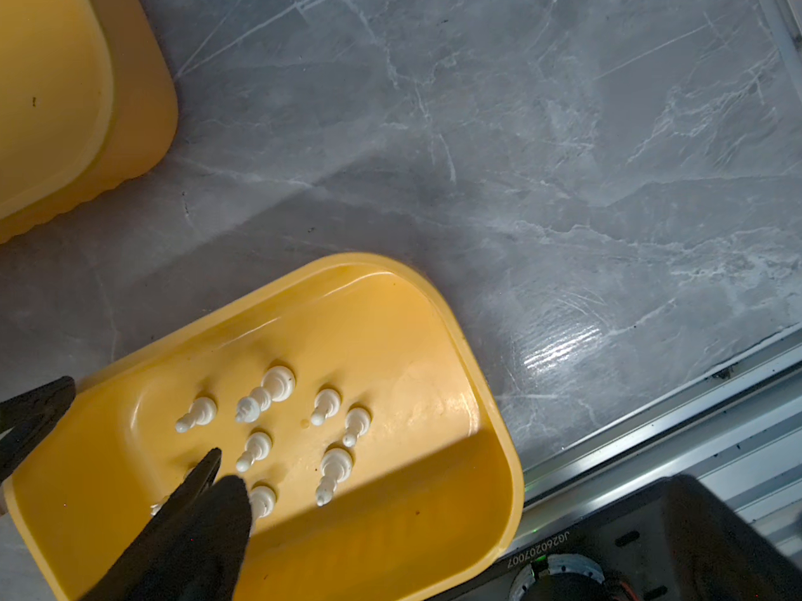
If the camera stays put, does the white pawn at pixel (259, 441) need to go right or left to end up horizontally centred? Format: JSON
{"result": "right"}
Does a 0.3m forward stroke of the gripper leave the fingertips short of the yellow tray at pixel (352, 319)? Format: JSON
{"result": false}
Is the gripper to the left or right of the yellow tray at pixel (352, 319) in the image? Format: JSON
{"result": "right"}
When the white pawn at pixel (259, 441) is moved to the yellow tray at pixel (352, 319), is the motion up or down in the image? Format: JSON
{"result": "up"}
